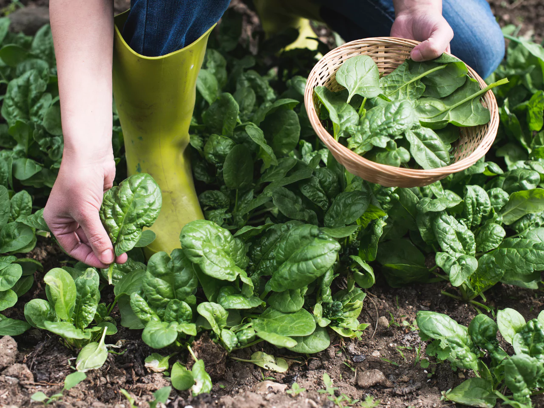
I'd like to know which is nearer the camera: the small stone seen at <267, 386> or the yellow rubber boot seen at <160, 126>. The small stone.
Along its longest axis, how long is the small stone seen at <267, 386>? 4.3 centimetres.
